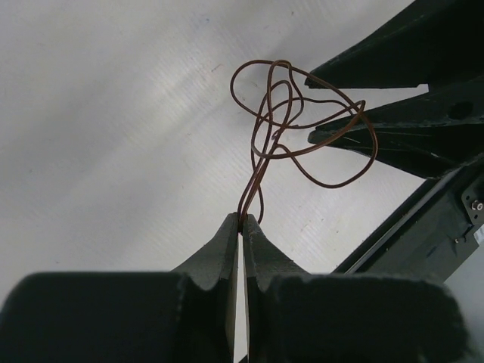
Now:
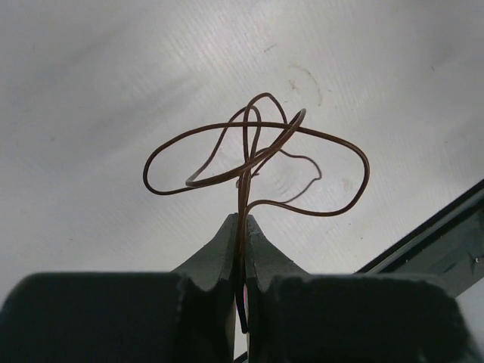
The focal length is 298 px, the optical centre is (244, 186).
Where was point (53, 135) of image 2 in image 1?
[30, 167]
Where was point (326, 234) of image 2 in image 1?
[301, 232]
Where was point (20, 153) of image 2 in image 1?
[1, 187]
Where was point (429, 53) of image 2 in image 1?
hidden
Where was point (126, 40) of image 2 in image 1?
[86, 76]
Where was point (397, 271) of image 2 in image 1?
[379, 262]
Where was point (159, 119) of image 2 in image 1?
[125, 141]
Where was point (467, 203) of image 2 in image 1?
[435, 186]
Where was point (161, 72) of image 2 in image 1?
[121, 101]
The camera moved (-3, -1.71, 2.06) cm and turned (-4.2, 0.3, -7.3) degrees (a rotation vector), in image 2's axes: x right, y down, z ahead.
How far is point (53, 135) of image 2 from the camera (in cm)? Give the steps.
In image 1: (30, 167)
Lens distortion: small
Without the rotation = (30, 167) rotated by (4.2, -0.3, 7.3) degrees = (31, 117)
Disparity in x = 31 − 53 = -22 px
Pixels from centre = 31 − 244 = -213 px
Depth = (focal length × move right − pixels from centre × move ahead) ÷ disparity = (298 × (-3) − (-213) × 2.06) ÷ (-22) = (-894 − (-438.78)) ÷ (-22) = -455.22 ÷ (-22) = 20.7 cm
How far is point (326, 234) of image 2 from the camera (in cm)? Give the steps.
In image 1: (301, 232)
Lens distortion: small
Without the rotation = (301, 232) rotated by (4.2, -0.3, 7.3) degrees = (294, 217)
Disparity in x = 294 − 326 = -32 px
Pixels from centre = 294 − 244 = 50 px
Depth = (focal length × move right − pixels from centre × move ahead) ÷ disparity = (298 × (-3) − 50 × 2.06) ÷ (-32) = (-894 − 103) ÷ (-32) = -997 ÷ (-32) = 31.2 cm
